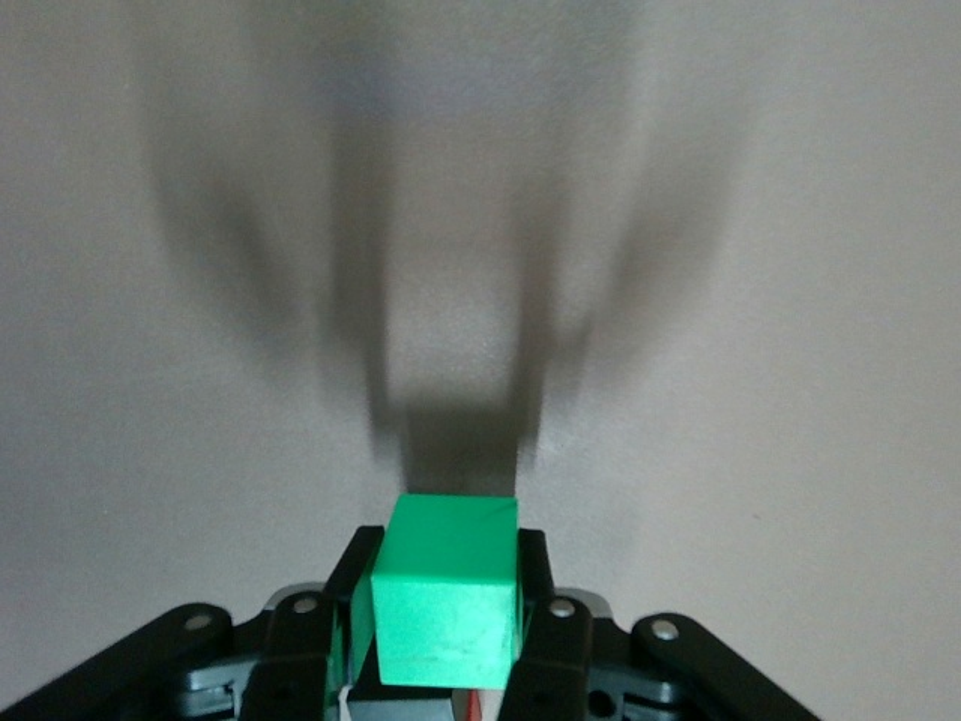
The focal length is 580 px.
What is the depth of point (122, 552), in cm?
20.7
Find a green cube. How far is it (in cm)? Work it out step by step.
Pixel: (445, 570)
Edges: (445, 496), (445, 687)
Size in pixels = 687 - 496 = 191 px
Physical size: about 4.5 cm
Distance = focal length * physical size / size in pixels = 580 * 4.5 / 191 = 13.7 cm
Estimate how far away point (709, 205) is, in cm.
14.6
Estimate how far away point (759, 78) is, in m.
0.135
